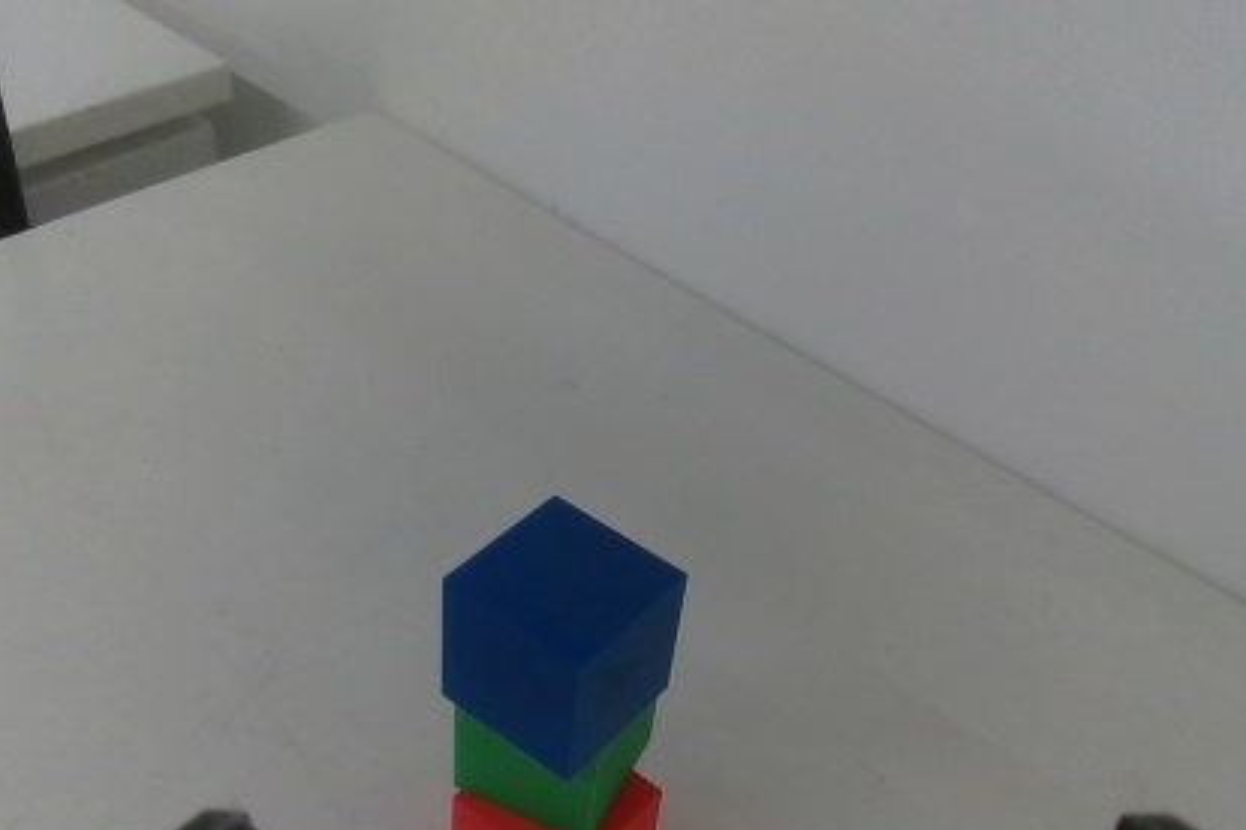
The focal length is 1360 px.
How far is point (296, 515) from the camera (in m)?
0.607
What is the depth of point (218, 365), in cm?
67.6
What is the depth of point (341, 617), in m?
0.567
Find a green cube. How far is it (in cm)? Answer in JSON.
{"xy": [495, 771], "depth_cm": 42.9}
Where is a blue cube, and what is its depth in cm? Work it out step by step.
Position in the image: (564, 599)
Opposite edges: (488, 727), (621, 537)
Span in pixels = √((621 - 488)² + (727 - 537)²) = 232 px
Real span ≈ 6.9 cm
Distance = focal length × real span / span in pixels = 1360 × 6.9 / 232 = 40.4 cm
